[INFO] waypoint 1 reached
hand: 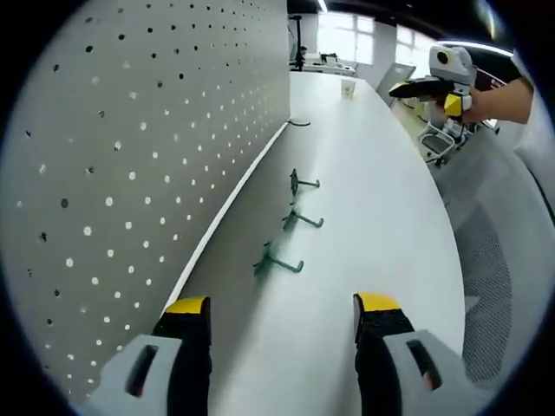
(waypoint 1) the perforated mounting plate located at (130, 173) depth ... 10 cm
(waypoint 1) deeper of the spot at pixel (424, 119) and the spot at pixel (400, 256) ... The spot at pixel (424, 119)
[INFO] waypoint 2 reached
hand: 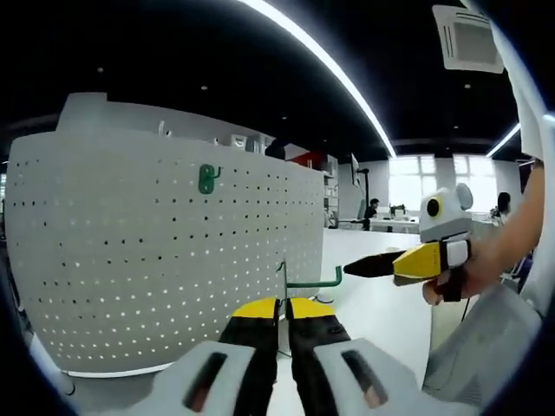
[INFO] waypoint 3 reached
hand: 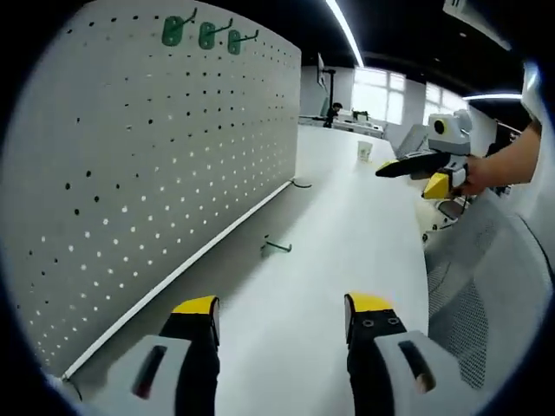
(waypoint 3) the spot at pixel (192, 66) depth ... 15 cm
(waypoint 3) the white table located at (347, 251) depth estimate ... 28 cm
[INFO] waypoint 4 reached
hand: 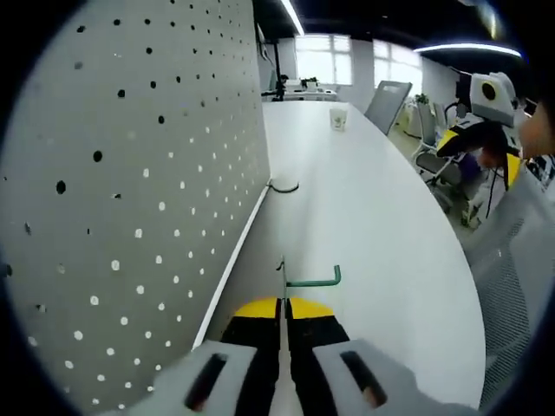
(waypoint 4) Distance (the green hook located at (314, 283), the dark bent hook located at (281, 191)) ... 19 cm
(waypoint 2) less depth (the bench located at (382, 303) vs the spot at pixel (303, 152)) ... The bench located at (382, 303)
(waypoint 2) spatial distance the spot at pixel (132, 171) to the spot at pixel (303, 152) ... 478 cm
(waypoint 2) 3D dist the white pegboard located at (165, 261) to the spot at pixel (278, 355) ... 26 cm
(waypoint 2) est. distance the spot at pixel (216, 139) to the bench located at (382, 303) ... 264 cm
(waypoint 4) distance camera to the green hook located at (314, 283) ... 19 cm
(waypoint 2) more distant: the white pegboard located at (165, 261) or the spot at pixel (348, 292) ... The spot at pixel (348, 292)
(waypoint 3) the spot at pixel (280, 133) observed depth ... 38 cm
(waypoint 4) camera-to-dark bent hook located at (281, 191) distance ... 33 cm
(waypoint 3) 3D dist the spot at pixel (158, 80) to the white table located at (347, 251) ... 35 cm
